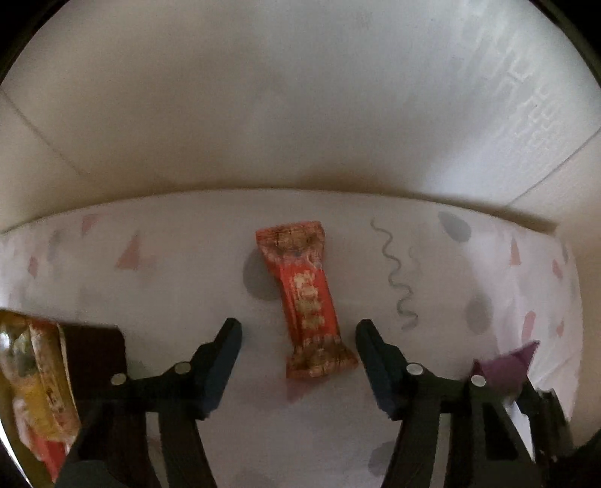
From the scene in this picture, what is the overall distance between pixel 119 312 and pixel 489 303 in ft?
0.922

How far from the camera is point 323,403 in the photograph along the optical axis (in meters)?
0.117

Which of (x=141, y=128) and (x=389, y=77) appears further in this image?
(x=141, y=128)

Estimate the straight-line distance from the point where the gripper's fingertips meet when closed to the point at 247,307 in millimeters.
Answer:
31

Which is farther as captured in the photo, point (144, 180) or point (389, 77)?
point (144, 180)

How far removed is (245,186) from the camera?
16.0 centimetres

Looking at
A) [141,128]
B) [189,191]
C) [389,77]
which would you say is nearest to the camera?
[389,77]

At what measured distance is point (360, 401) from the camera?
0.118 meters

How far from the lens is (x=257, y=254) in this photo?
0.461 ft

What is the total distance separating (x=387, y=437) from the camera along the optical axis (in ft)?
0.359

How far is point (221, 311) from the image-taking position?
0.428 feet

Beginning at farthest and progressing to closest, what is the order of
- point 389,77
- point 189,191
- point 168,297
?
1. point 189,191
2. point 168,297
3. point 389,77

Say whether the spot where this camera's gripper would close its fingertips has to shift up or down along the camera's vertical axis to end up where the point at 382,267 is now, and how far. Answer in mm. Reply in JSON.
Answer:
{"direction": "up", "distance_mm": 31}

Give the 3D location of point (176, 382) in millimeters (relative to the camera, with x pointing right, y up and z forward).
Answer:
(-44, -44, 66)

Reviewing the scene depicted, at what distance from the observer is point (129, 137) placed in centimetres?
9.9

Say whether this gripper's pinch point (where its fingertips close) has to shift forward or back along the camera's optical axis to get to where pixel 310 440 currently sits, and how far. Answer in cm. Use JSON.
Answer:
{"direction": "back", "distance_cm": 2.1}

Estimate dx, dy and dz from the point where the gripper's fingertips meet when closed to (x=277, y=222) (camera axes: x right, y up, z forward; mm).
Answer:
(-14, 60, 17)

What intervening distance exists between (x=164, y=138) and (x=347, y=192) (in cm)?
13.1

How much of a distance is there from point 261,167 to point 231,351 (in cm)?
11.4

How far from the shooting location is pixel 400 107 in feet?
0.297

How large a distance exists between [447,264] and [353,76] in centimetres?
13.6

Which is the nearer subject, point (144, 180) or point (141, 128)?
point (141, 128)

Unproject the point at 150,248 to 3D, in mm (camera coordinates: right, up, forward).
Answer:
(-107, 9, 140)

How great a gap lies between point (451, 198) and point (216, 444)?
10.20 inches

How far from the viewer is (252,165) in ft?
0.458

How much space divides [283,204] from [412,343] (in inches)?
4.92

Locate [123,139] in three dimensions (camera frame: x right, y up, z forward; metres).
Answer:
(-0.113, 0.078, 0.099)
